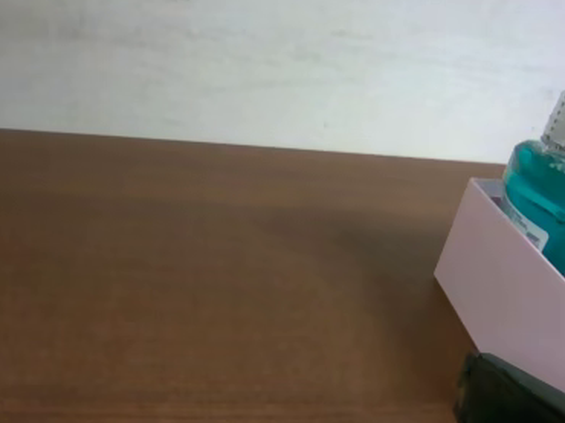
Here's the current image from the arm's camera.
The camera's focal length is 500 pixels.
Query: Identify whether the teal mouthwash bottle at column 556, row 190 is left or right of the gripper in the image.
Result: right
Query: Compute the distance along the gripper's forward axis from the finger tips to the teal mouthwash bottle at column 556, row 190. (in millimeters) Leave out the unit.
Result: 205
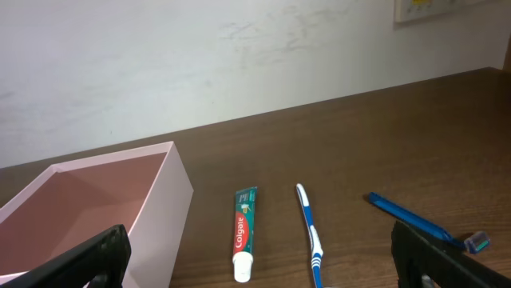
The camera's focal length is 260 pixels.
Query: Identify whether the blue-white toothbrush is left or right of the gripper in the image.
Result: right
Query: Compute the distance along the gripper's forward axis from the finger tips to the blue-white toothbrush. (in millimeters) Leave out the unit.
Result: 123
